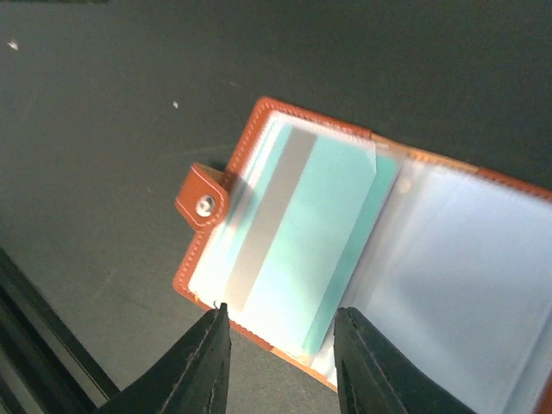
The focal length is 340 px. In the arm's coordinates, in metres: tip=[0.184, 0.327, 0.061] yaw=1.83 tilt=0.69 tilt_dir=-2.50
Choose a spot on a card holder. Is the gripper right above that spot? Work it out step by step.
Card holder: pixel (363, 193)
Where the gripper would land: (315, 307)
Offset right in the image ~ 0.021 m
Offset up in the image ~ 0.047 m
Image right, in the arm's axes = (cos(yaw), sin(yaw)) = (cos(1.83), sin(1.83)) = (-0.256, 0.967)
Image up, in the arm's axes = (-sin(yaw), cos(yaw)) = (-0.967, -0.256)
Move = offset right * image right + offset up * image up = 0.021 * (-0.256, 0.967) + 0.047 * (-0.967, -0.256) = (-0.051, 0.008) m
Target = tip + move = (0.184, 0.327) + (-0.051, 0.008) = (0.133, 0.335) m
Distance to move = sqrt((-0.051)**2 + 0.008**2) = 0.052 m
Lined up (within 0.02 m)? 0.052 >= 0.02, so no
